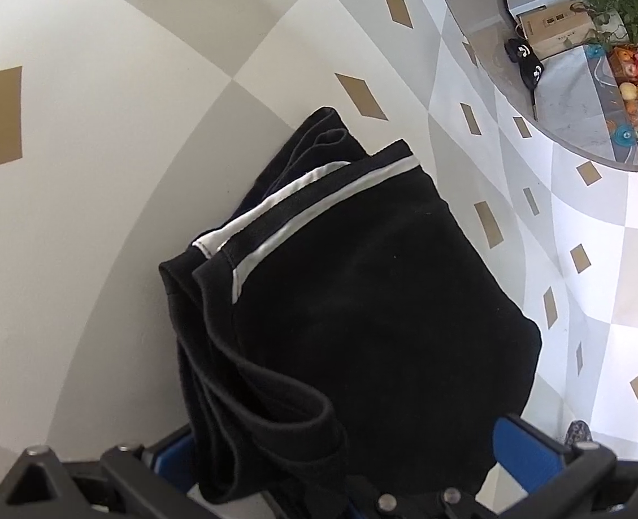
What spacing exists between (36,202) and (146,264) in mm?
51

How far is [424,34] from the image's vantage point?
436mm

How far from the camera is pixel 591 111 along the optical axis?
143.3 centimetres

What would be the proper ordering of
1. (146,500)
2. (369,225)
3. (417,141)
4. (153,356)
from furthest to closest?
(417,141) > (369,225) > (153,356) > (146,500)

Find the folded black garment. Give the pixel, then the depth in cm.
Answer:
[365, 293], 16.3 cm

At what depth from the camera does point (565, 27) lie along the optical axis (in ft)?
5.13

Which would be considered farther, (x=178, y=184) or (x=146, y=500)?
(x=178, y=184)

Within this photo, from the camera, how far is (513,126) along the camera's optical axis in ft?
2.10

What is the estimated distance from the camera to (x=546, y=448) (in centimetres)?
8.8

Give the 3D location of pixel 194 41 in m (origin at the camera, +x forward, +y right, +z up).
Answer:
(0.187, -0.064, 0.112)

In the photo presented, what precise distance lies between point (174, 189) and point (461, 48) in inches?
21.79

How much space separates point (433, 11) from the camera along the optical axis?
0.48 meters

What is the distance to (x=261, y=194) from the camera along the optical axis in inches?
7.53

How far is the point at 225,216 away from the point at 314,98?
103mm

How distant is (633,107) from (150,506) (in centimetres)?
208.6

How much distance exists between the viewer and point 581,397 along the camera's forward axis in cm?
54.3

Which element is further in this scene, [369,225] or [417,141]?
[417,141]

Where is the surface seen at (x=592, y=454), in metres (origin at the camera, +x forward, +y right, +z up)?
(0.072, 0.061, -0.042)
